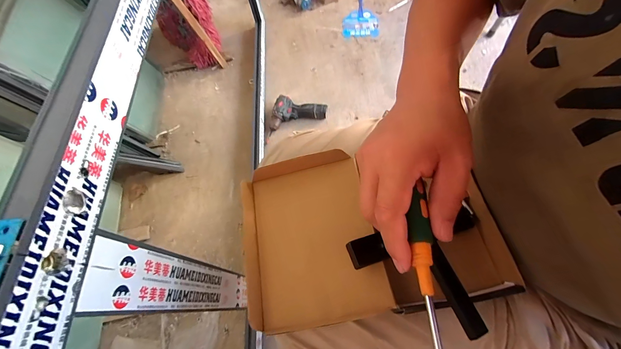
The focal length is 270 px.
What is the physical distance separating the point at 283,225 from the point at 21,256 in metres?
0.228

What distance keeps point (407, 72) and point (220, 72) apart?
1.097 metres

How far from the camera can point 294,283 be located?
310 mm

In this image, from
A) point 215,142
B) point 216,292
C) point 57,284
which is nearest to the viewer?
point 57,284

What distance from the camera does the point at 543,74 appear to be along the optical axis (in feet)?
0.850

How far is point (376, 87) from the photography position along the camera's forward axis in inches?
43.14

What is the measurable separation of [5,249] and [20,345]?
2.66 inches

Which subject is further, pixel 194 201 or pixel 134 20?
pixel 194 201

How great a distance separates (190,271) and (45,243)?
0.229 meters

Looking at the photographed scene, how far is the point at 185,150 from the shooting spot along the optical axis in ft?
3.416

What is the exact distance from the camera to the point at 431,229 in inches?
9.06

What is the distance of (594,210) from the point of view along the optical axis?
0.784 feet

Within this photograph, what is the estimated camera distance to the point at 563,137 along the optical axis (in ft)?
0.849

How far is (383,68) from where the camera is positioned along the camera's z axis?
1.145 m

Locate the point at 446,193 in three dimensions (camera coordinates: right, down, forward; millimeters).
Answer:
(112, 15, 227)

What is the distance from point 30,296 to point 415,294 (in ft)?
1.147

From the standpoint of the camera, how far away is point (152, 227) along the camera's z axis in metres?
0.925

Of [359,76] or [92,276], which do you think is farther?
[359,76]

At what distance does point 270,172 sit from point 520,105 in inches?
11.54

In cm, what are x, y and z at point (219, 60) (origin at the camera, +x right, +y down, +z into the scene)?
(-39.7, -50.0, 120.4)

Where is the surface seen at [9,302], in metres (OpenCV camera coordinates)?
(-0.205, 0.087, 0.187)

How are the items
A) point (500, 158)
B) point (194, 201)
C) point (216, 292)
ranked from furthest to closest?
point (194, 201) → point (216, 292) → point (500, 158)

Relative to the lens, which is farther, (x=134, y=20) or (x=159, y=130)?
(x=159, y=130)
